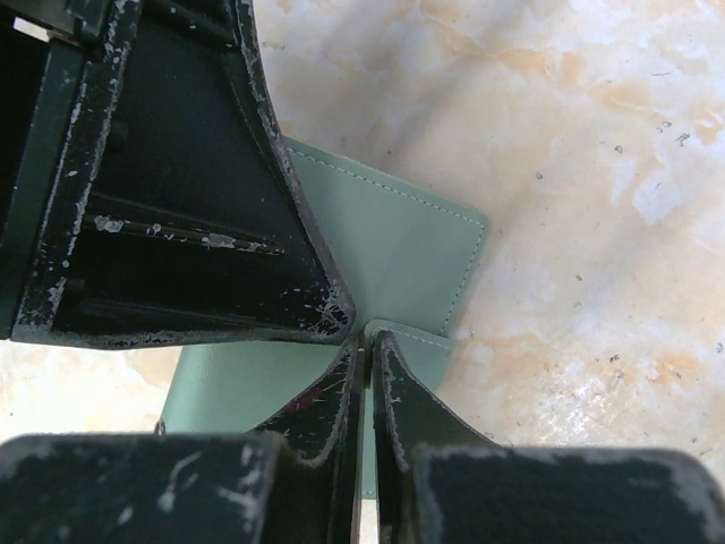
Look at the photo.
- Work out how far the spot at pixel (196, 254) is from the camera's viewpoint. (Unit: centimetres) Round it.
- 11 cm
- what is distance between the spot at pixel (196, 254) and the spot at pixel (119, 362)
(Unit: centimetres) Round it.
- 12 cm
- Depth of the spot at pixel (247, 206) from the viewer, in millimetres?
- 110 mm
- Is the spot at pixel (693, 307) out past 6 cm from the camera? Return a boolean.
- True
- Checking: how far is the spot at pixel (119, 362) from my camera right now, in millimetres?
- 197 mm
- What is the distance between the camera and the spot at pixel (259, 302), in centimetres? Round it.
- 12 cm
